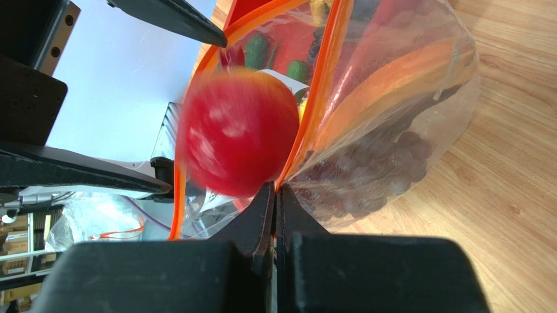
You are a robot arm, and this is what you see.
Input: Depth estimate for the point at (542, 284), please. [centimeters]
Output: Approximately 24.6 centimeters
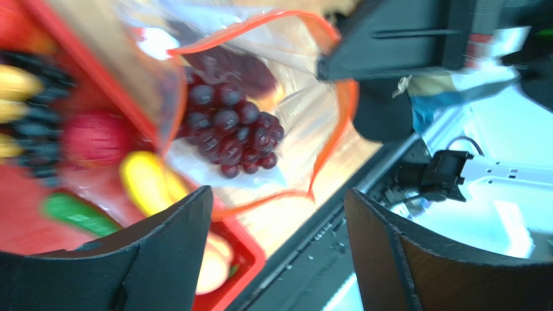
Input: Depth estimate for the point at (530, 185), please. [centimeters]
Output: Approximately 38.2 centimeters
